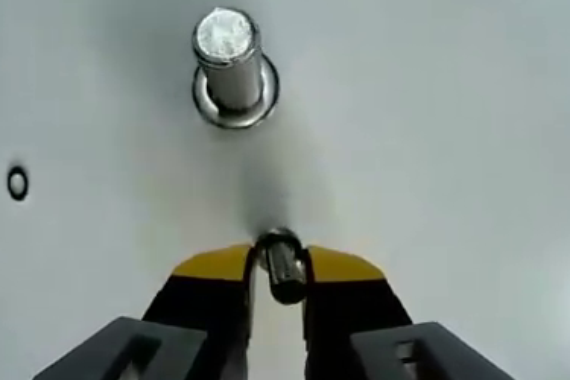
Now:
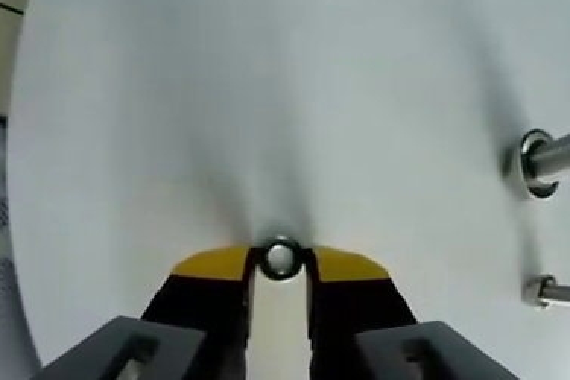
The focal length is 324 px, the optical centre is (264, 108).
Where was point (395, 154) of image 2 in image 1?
[89, 94]
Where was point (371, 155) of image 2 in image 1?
[71, 98]
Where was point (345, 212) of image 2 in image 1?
[53, 145]
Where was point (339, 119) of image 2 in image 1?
[53, 72]
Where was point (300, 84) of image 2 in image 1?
[33, 51]
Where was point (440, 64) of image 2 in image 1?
[145, 4]
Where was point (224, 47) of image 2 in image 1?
[0, 36]
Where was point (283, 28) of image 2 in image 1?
[32, 11]
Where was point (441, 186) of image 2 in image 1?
[129, 119]
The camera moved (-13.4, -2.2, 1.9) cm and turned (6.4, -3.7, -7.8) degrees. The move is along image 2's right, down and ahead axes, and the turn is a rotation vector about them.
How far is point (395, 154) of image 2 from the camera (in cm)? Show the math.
Match in image 1: (89, 94)
Lens distortion: too large to triangulate
Depth by eye ~ 13.2 cm
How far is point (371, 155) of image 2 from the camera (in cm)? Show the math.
Match in image 1: (71, 98)
Lens distortion: too large to triangulate
Depth by eye ~ 13.2 cm
